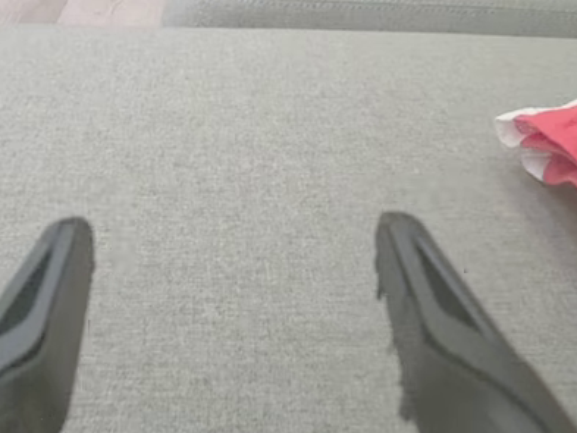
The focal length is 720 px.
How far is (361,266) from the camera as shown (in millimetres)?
300

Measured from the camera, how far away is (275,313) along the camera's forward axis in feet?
0.91

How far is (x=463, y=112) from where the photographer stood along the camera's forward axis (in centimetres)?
40.5

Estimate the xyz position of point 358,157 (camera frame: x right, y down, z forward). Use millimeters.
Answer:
(34, -30, 359)

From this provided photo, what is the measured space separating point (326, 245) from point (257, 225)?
0.03m

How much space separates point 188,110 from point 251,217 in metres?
0.10

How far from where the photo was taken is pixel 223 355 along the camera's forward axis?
0.858 ft

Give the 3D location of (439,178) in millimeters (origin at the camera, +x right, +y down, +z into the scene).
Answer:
(71, -19, 350)

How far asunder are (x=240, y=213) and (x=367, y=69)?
0.577 feet

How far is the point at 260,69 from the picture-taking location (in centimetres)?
44.2

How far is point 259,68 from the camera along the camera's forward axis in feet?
1.45

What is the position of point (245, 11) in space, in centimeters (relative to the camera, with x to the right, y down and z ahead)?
(-4.3, -20.1, 68.2)

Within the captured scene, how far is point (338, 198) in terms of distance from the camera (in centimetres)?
33.1

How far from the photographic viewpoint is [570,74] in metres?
0.46

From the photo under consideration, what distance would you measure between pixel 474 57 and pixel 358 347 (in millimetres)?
272

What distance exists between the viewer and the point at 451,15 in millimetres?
703
